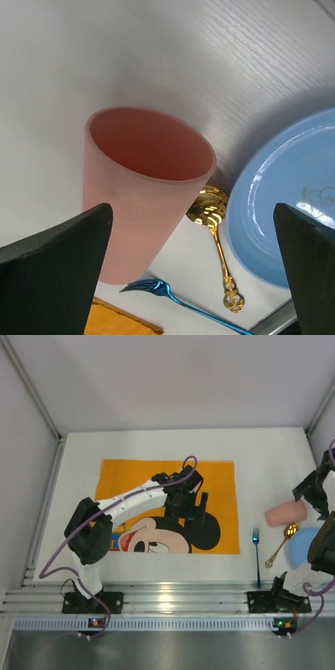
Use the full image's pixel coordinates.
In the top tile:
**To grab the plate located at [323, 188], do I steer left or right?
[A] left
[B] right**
[B] right

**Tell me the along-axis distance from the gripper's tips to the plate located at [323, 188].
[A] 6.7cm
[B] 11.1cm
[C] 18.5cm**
[A] 6.7cm

